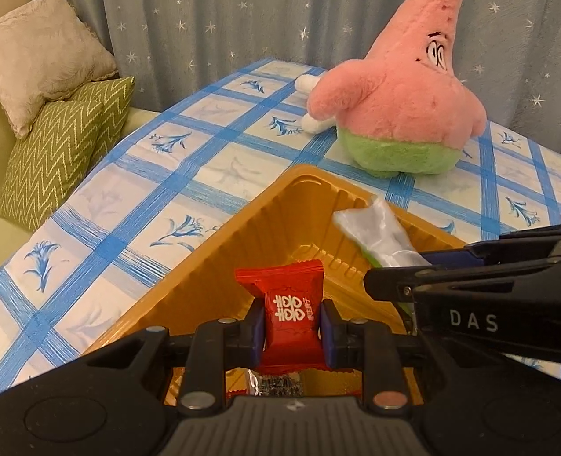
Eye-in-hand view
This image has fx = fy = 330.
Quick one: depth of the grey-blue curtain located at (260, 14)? 62.8 centimeters
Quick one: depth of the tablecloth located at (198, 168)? 37.4 centimeters
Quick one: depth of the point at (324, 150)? 40.5 centimeters
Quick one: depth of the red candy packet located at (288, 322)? 13.7 centimeters
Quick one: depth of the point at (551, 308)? 6.2 centimeters
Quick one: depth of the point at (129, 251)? 29.2 centimeters
